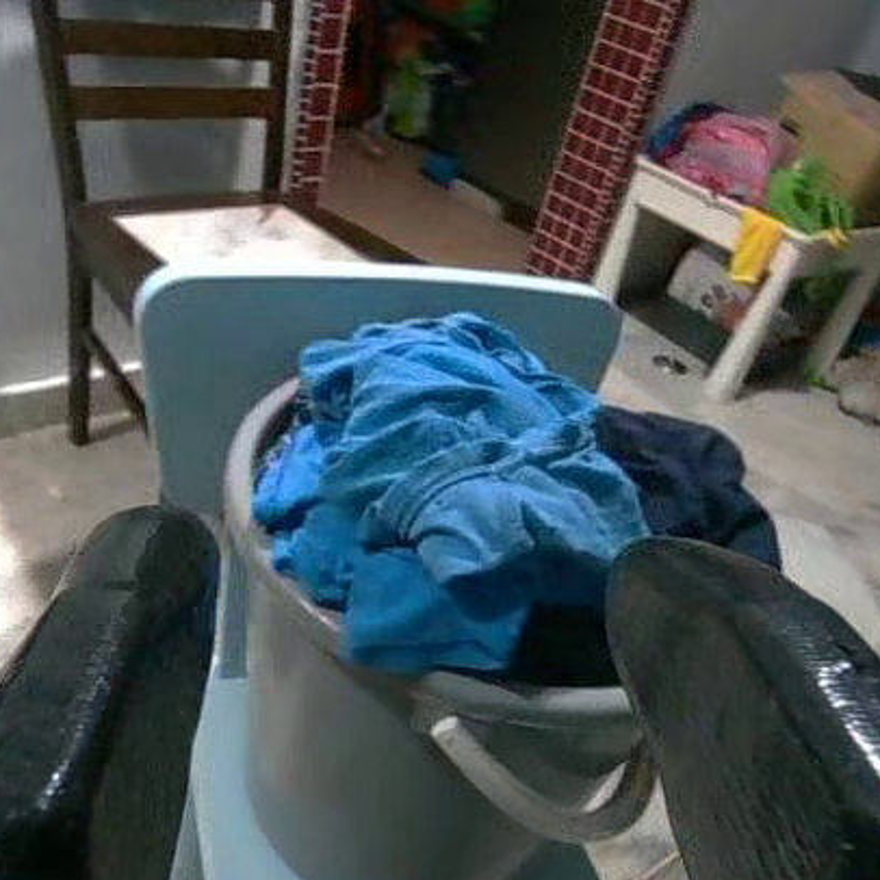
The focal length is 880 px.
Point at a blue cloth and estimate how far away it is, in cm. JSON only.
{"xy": [443, 497], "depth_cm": 38.3}
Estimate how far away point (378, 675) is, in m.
0.436
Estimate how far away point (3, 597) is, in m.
1.185
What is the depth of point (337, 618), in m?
0.426
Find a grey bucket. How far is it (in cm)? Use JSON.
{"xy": [456, 757], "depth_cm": 41.4}
